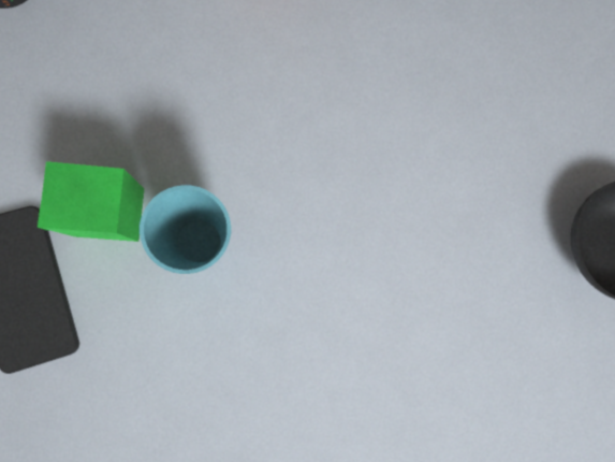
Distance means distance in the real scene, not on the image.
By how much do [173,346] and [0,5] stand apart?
0.362m

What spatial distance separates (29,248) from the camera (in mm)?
426

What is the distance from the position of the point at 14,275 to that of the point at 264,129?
270mm

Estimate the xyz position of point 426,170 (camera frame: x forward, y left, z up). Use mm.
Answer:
(496, -127, 65)

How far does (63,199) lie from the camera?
36.6 cm

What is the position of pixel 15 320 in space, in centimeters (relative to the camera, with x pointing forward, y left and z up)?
(41.7, 26.3, -8.1)

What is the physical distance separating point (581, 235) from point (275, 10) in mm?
411

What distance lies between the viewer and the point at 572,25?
1.773ft

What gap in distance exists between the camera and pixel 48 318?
0.421 meters

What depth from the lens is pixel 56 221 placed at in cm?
36.3

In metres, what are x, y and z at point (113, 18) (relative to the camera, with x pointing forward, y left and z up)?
(0.467, 0.194, 0.212)

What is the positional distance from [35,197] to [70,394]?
18.7 centimetres

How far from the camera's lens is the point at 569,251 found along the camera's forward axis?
509 millimetres

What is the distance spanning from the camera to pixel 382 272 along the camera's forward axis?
18.80 inches

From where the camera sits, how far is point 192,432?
43.5 centimetres

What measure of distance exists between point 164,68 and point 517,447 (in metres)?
0.530

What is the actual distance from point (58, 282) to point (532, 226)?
48.4 centimetres

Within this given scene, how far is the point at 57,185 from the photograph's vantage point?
0.366 meters

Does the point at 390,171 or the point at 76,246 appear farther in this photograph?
the point at 390,171
